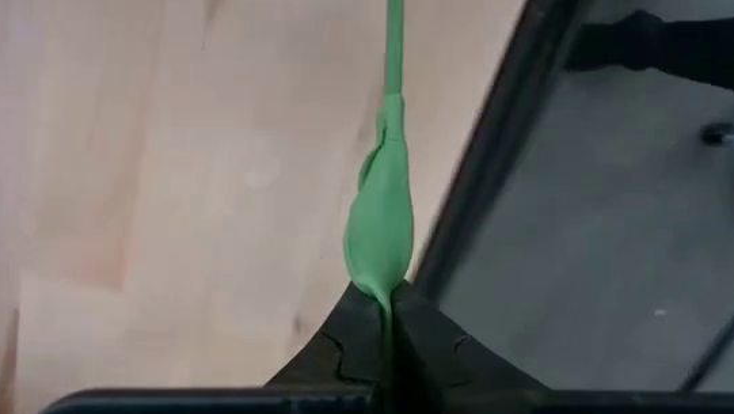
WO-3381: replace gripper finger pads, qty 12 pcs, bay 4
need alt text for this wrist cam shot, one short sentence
A gripper pinches a thin, leaf-like green piece above a pale wooden surface.
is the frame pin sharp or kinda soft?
a bit soft
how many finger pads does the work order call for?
12 pcs
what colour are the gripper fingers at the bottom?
black
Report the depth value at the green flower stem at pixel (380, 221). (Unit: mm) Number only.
102
